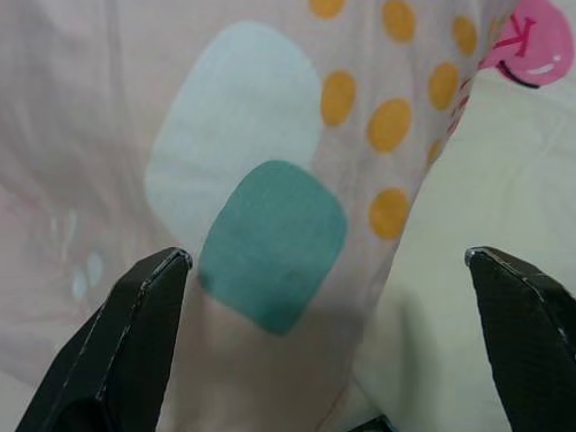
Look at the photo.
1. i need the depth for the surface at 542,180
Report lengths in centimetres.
21.1
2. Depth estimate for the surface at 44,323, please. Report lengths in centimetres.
21.3
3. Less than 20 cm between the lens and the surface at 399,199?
yes
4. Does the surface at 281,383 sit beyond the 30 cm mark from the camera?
no
